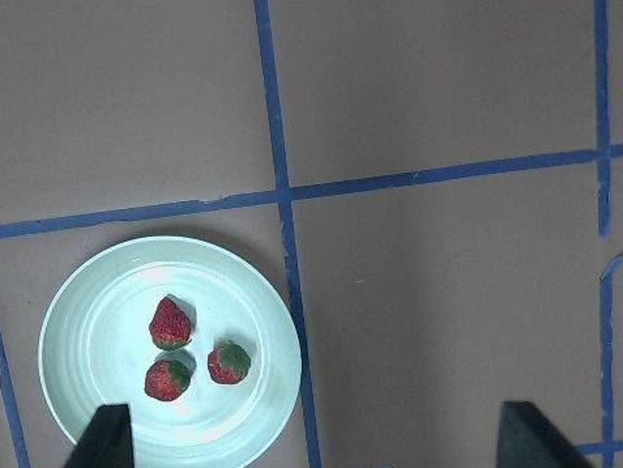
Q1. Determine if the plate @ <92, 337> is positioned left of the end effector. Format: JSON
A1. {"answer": true}

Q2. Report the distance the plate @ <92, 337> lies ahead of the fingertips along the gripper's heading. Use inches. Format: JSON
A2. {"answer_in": 12.0}

